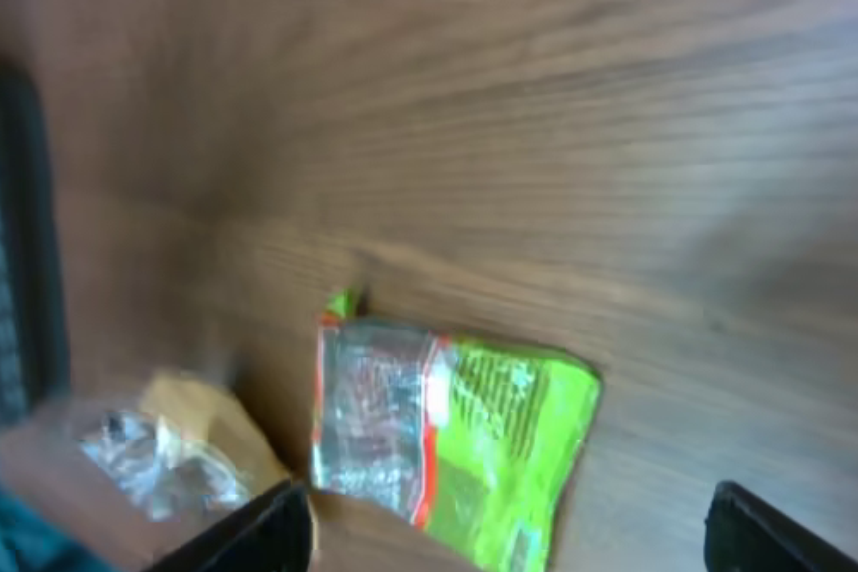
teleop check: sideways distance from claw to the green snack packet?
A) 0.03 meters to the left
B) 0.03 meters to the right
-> A
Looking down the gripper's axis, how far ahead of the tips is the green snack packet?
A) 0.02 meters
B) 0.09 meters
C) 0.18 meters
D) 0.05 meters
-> C
